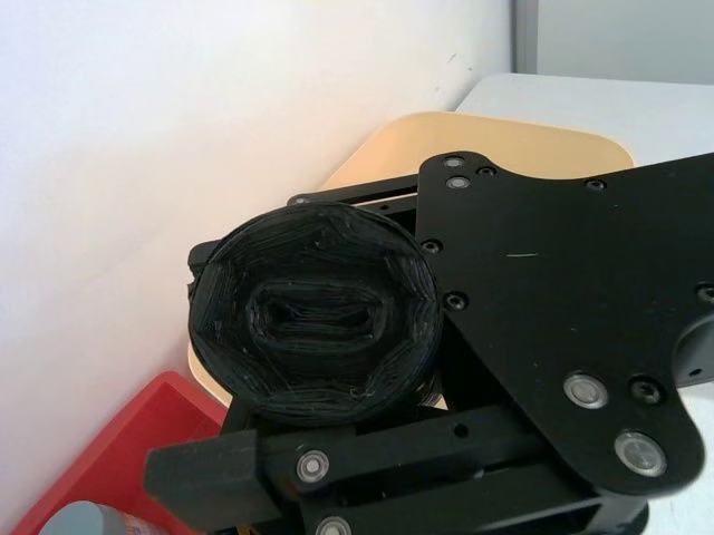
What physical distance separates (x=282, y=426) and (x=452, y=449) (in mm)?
31

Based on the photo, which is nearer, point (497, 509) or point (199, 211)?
point (497, 509)

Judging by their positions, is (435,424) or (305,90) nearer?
(435,424)

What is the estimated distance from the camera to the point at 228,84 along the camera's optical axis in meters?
0.357

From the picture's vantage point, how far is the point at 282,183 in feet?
1.422

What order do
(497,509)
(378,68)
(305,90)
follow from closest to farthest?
(497,509)
(305,90)
(378,68)

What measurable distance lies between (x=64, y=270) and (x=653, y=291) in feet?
1.054

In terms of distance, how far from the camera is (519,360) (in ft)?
0.243

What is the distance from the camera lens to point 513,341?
77 mm

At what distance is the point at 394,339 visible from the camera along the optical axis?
8.3cm

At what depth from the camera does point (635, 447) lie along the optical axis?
0.062 meters

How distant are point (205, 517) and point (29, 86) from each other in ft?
0.915

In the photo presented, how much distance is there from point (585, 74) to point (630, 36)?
0.237 ft

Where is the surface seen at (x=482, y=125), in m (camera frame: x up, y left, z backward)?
(0.142, -0.125, -0.434)

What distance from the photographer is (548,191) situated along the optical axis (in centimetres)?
10.4

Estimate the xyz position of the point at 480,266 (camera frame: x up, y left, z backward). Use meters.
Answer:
(0.000, -0.025, -0.090)

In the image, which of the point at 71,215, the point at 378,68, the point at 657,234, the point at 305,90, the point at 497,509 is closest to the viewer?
the point at 497,509

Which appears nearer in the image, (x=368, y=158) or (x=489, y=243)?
(x=489, y=243)

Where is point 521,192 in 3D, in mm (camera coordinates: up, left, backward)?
(18, -40, -106)

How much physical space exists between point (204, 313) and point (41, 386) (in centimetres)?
28.1

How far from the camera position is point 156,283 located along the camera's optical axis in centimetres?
34.5

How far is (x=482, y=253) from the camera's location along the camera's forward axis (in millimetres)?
93

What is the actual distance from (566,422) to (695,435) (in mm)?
18
